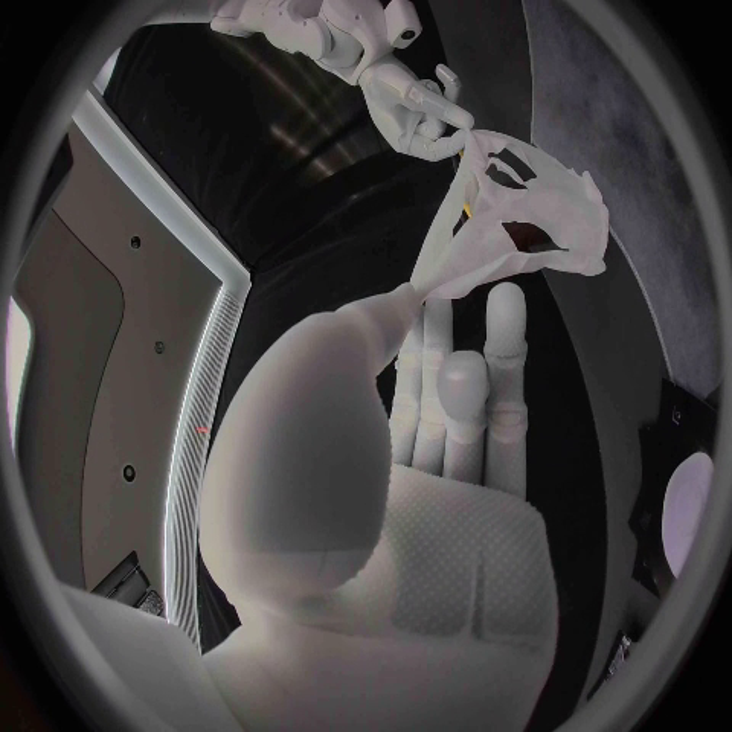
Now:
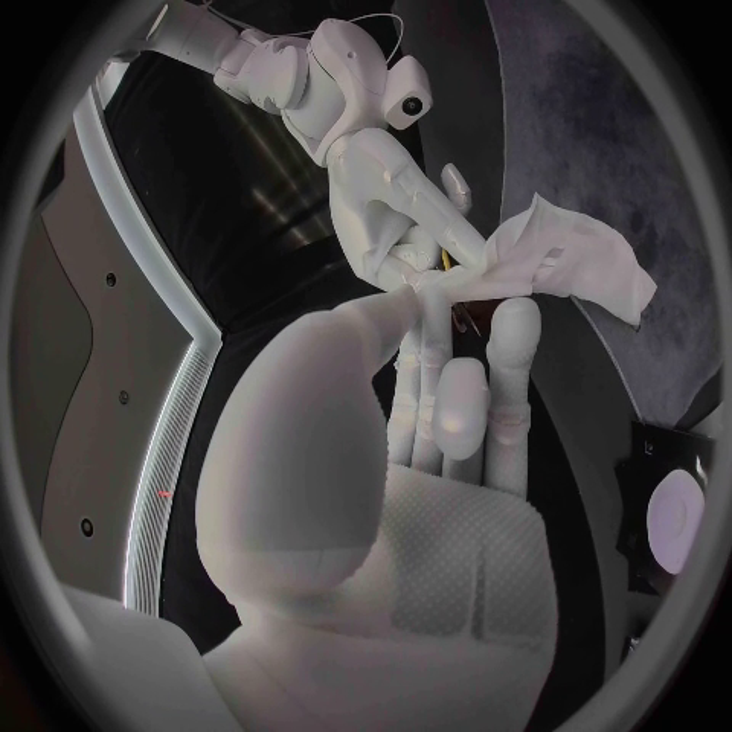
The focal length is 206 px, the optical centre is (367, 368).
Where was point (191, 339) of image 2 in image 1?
[220, 283]
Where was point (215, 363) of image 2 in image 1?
[246, 303]
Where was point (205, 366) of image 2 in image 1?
[235, 307]
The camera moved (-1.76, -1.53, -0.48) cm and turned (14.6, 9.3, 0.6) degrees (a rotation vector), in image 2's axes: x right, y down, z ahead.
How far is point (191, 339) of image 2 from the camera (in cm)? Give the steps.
In image 1: (220, 283)
Lens distortion: too large to triangulate
Depth by eye ~ 85.0 cm
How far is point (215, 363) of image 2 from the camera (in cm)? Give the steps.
In image 1: (246, 303)
Lens distortion: too large to triangulate
Depth by eye ~ 92.8 cm
